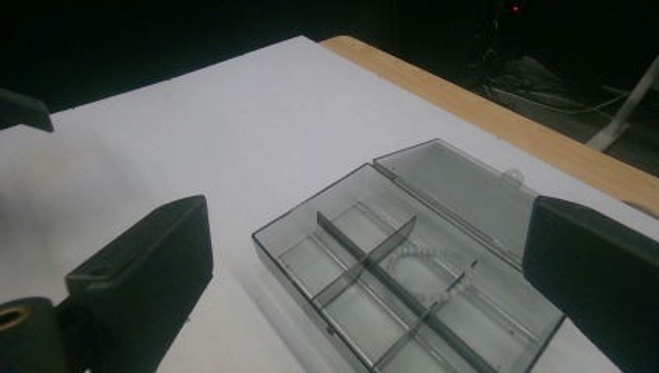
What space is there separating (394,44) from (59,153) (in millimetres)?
1406

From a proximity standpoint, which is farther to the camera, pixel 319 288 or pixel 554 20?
pixel 554 20

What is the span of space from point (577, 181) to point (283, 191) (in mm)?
304

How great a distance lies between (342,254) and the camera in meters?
0.285

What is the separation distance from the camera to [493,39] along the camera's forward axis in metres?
1.686

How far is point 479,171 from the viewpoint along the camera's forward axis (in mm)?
358

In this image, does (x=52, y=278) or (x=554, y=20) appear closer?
(x=52, y=278)

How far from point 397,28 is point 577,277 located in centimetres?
158.4

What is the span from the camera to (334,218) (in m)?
0.314

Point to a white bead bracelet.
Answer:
[426,269]

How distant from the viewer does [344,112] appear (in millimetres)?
445

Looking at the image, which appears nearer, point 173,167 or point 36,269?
point 36,269

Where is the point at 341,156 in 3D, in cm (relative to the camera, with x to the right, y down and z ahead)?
(1.4, -3.4, 38.3)

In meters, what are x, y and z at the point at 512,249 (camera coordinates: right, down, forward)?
(0.158, 0.055, 0.290)

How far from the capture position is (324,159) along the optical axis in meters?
0.379

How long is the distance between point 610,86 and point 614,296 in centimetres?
202.8

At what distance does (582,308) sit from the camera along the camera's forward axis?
0.242 feet

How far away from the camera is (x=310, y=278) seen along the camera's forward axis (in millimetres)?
271
